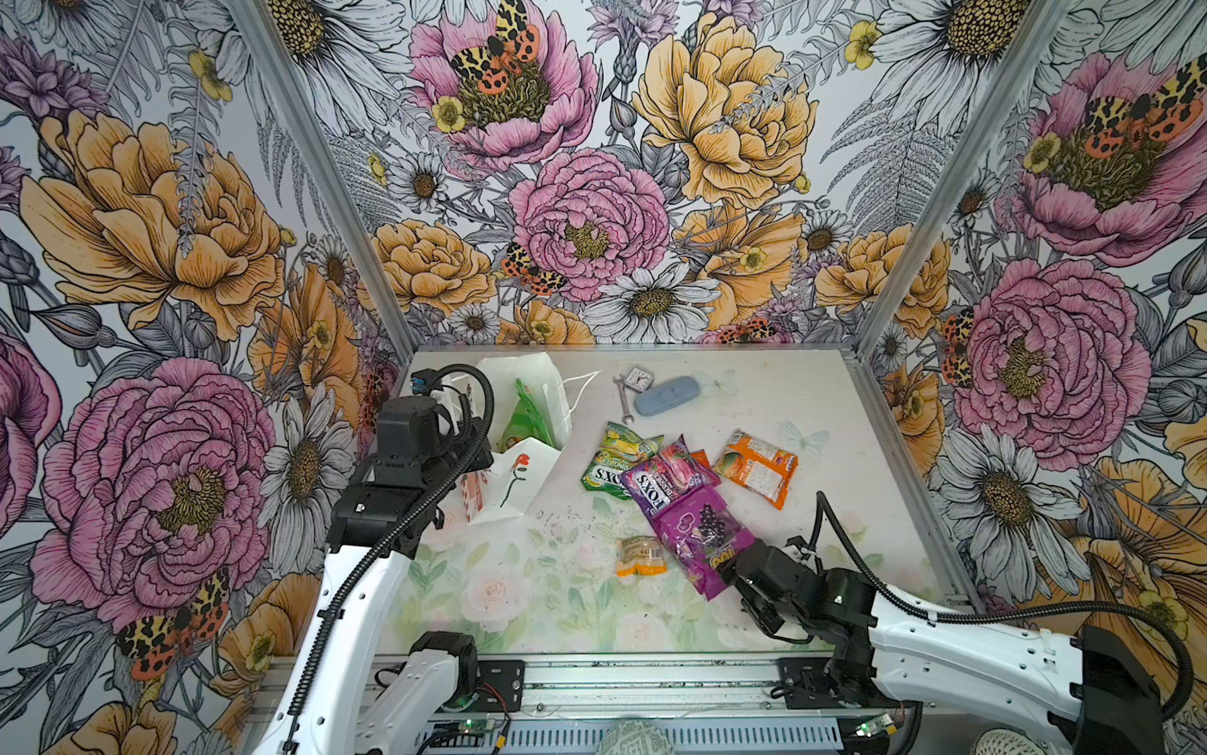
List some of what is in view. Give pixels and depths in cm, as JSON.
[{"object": "blue grey glasses case", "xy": [667, 396], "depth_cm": 110.3}, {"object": "silver wrench", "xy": [620, 381], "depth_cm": 115.6}, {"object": "small square clock", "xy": [639, 380], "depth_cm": 114.0}]
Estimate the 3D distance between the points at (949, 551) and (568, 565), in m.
0.755
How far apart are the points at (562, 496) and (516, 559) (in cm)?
15.0
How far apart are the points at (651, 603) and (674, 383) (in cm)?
50.5
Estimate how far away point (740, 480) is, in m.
0.971
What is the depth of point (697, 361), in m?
1.229
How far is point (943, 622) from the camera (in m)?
0.520
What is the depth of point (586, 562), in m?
0.881
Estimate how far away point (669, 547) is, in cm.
84.8
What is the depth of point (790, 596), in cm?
61.2
